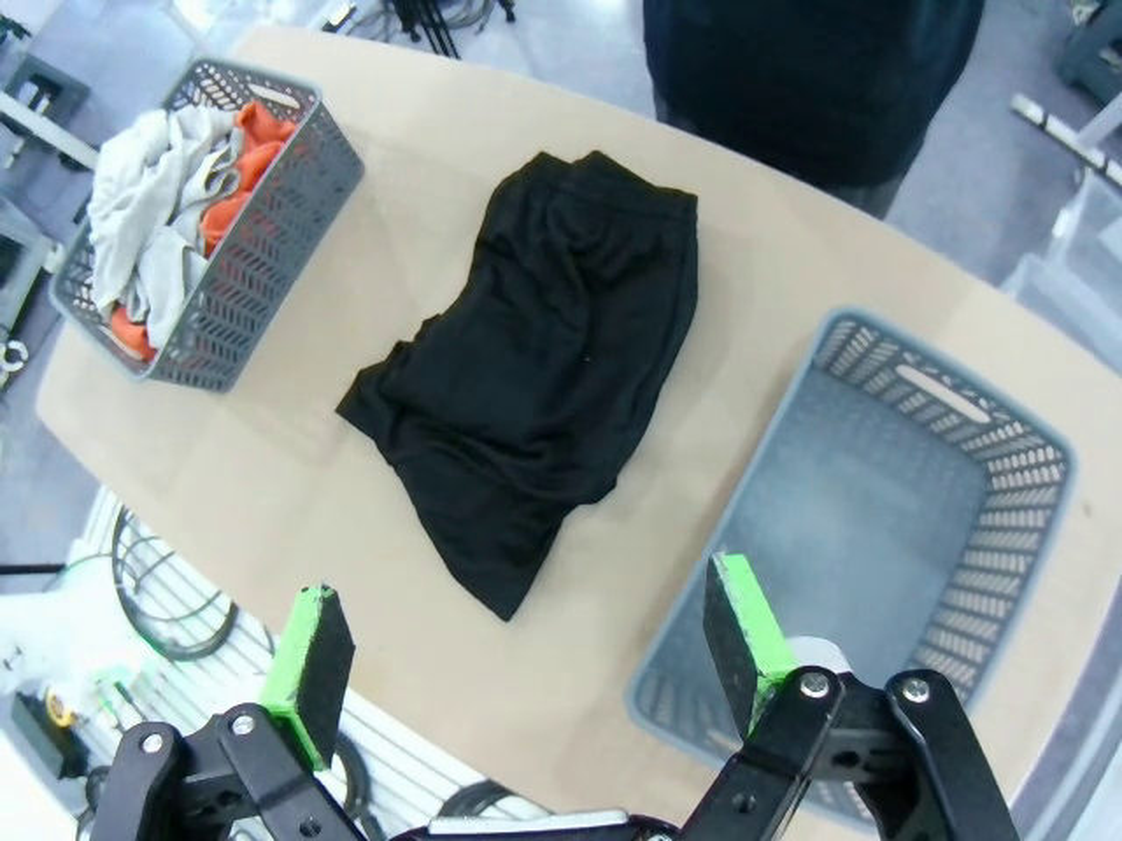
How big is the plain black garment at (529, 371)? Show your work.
Physical size ~ 33.3 cm
Opposite edges: (420, 518), (666, 189)
Size in the image = sqrt((666 - 420)**2 + (518 - 189)**2) = 411 px
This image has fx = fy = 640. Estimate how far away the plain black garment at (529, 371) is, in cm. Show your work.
Depth = focal length * physical size / size in the image = 640 * 33.3 / 411 = 51.9 cm
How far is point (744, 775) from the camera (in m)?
0.077
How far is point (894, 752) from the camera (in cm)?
8.5
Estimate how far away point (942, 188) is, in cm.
134.4
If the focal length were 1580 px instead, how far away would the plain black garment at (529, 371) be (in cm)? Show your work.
Depth = focal length * physical size / size in the image = 1580 * 33.3 / 411 = 128.0 cm
